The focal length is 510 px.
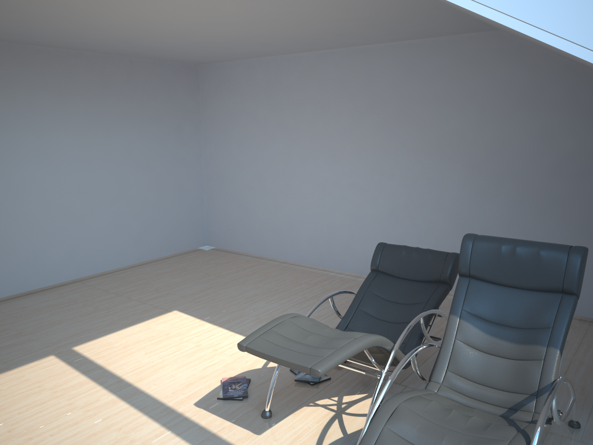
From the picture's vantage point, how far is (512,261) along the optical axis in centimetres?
325

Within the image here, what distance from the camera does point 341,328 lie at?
13.4 ft

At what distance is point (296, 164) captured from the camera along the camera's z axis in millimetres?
7169

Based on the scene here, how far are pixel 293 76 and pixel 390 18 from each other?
2.47m

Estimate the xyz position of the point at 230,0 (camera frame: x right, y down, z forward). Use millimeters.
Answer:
(-504, -1705, 3942)

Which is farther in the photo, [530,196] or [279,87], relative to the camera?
[279,87]

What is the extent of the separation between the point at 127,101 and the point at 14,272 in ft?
8.77

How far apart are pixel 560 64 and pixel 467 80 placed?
0.92 m

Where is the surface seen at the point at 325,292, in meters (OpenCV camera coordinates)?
(0.35, 0.85, 6.20)

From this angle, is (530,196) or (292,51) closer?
(530,196)

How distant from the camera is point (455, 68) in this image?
564 centimetres

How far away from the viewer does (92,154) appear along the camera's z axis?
6.74 meters

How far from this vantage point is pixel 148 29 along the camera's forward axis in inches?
200

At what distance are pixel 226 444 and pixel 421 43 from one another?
4.68 metres

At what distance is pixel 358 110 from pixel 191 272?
10.3 feet

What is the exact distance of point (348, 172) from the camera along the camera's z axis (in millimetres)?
6673

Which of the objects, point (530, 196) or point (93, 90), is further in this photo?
point (93, 90)

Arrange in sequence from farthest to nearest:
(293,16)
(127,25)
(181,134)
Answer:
1. (181,134)
2. (127,25)
3. (293,16)

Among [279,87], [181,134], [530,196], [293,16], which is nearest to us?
[293,16]

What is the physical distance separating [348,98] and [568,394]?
4147 millimetres

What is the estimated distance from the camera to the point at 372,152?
21.1ft

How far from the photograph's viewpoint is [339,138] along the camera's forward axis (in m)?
6.68

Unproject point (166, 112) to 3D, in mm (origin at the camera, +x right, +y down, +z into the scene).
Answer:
(-1928, -1636, 7614)
